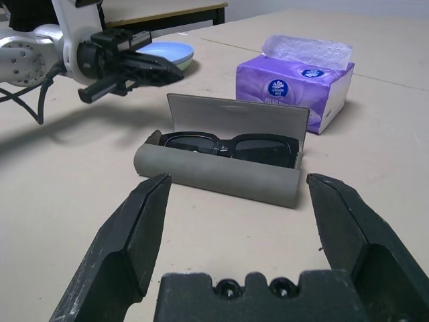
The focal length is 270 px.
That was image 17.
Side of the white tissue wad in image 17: right.
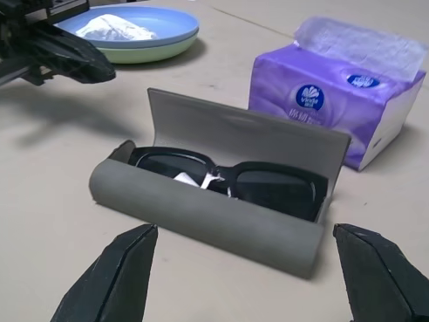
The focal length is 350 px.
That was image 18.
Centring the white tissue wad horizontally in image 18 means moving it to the left.
